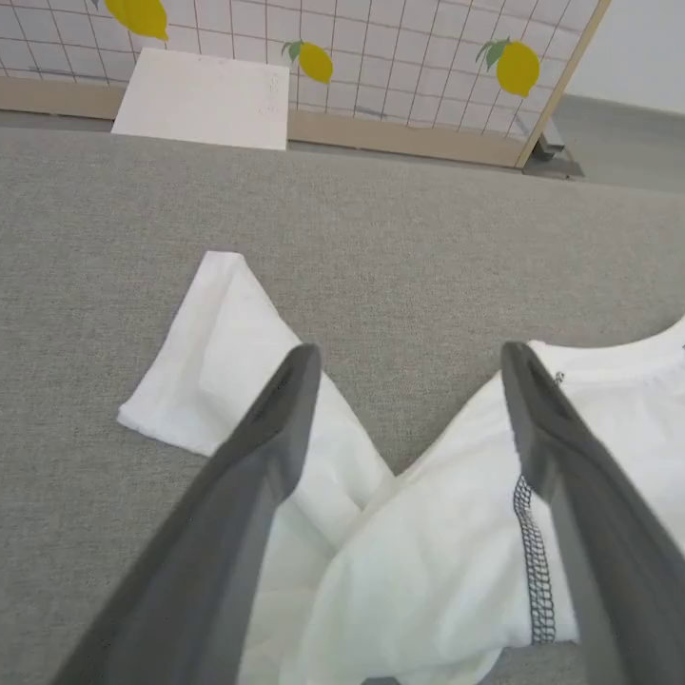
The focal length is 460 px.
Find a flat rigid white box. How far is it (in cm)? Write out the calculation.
Pixel: (201, 97)
Edge pixels: (125, 90), (287, 107)
Apparent size = √((287 - 125)² + (107 - 90)²) = 163 px
Real size ≈ 22.0 cm
Depth = focal length × real size / apparent size = 460 × 22.0 / 163 = 62.1 cm
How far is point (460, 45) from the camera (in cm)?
72.4
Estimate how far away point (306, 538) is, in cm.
18.5
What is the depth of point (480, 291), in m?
0.278
